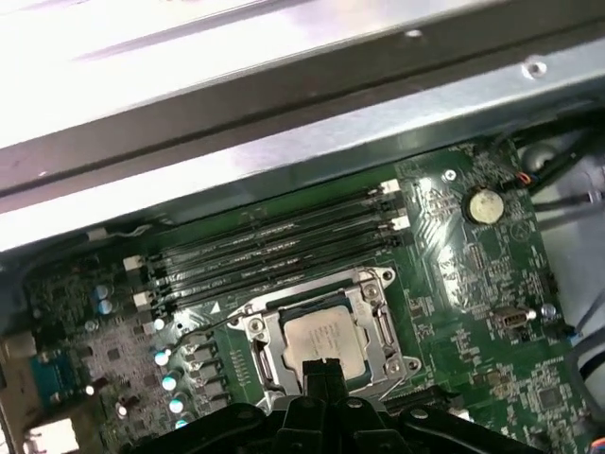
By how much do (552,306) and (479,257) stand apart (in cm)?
5.2

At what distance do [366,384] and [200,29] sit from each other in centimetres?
24.4

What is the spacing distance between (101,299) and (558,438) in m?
0.285

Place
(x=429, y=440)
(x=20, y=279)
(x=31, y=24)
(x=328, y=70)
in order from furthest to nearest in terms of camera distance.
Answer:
(x=31, y=24) → (x=20, y=279) → (x=429, y=440) → (x=328, y=70)

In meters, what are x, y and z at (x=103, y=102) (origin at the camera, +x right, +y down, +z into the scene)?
(-0.128, -0.083, 0.242)

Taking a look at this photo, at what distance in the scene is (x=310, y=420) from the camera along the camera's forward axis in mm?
101

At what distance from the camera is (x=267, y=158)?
71 mm

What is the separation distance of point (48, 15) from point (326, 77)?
263 mm

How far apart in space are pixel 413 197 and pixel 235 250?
4.29 inches

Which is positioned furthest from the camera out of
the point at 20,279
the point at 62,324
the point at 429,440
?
the point at 62,324

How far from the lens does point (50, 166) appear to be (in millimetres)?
70

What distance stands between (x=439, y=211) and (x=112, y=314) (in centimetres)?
20.2

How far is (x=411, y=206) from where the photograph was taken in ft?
0.729

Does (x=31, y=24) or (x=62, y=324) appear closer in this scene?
(x=62, y=324)

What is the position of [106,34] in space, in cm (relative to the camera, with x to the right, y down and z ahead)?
(-12.6, -12.7, 24.1)

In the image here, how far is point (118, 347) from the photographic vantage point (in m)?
0.220

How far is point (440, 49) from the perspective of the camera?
7.0cm

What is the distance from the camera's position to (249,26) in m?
0.243

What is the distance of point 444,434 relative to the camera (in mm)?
98

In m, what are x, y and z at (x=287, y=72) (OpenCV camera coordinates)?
(-0.002, -0.030, 0.070)

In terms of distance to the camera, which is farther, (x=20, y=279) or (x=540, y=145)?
(x=540, y=145)

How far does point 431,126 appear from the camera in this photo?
0.073 m

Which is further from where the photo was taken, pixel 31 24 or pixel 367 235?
pixel 31 24
